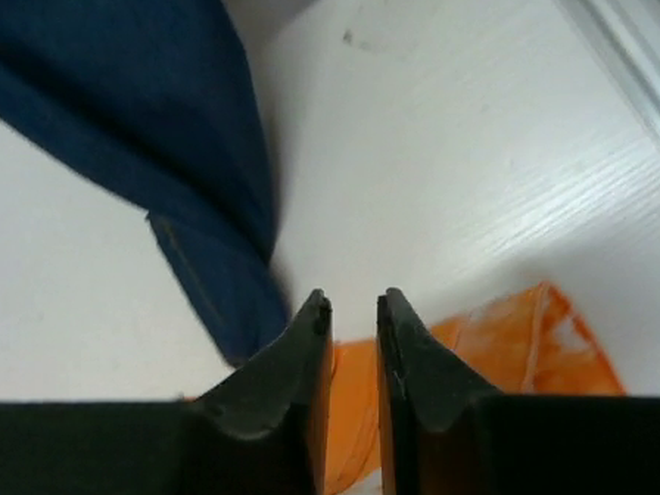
closer: the spot at [326, 195] or the spot at [489, 417] ... the spot at [489, 417]
closer: the spot at [553, 307] or the spot at [187, 248] ... the spot at [553, 307]
closer: the spot at [534, 89] or the spot at [311, 41] ... the spot at [534, 89]
distance camera to the spot at [408, 171] ... 32.6 cm
the spot at [534, 89] → the spot at [489, 417] length ... 29.2 cm
